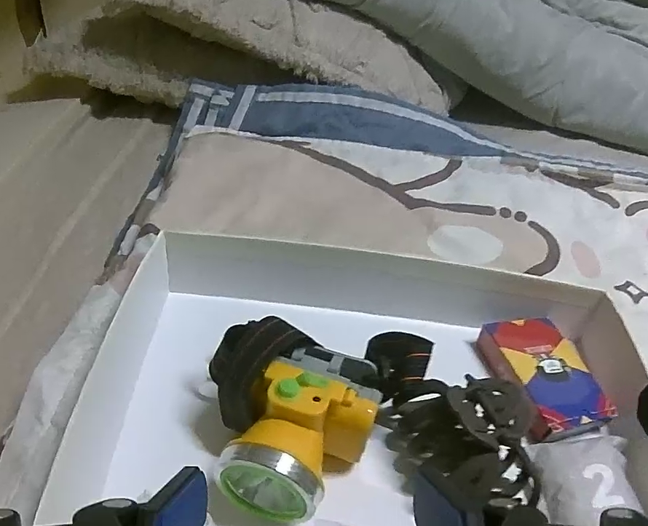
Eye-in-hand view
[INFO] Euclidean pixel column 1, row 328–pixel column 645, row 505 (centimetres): 44.8
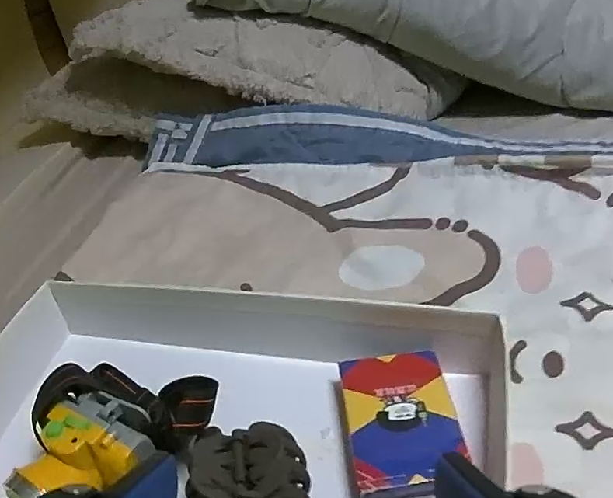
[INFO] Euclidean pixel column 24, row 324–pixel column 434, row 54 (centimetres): 49.3
